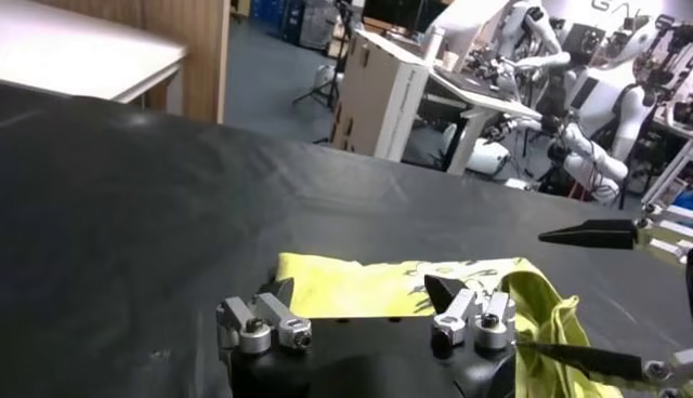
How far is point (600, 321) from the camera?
0.407 m

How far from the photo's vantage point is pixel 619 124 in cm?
173.2

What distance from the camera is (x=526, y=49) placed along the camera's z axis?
2.764 metres

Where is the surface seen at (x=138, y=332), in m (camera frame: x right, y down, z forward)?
(-0.151, 0.096, 0.255)

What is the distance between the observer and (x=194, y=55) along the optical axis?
103.9 cm

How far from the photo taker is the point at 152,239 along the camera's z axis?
334 mm

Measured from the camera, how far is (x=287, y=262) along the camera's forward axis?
0.321 meters

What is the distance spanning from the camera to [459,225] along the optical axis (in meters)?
0.511

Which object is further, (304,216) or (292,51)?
(292,51)

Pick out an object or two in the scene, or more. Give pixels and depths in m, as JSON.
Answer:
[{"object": "shirt", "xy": [357, 284], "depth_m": 0.310}]

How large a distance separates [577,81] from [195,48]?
1.932m

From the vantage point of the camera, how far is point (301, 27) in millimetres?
5752

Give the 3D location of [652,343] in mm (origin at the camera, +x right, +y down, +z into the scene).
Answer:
(346, 162, 400)

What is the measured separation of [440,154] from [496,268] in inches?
115.43

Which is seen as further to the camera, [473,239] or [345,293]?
[473,239]

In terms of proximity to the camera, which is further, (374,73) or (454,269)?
(374,73)

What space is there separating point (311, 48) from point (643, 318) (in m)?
6.110

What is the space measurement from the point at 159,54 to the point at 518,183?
2.133 m
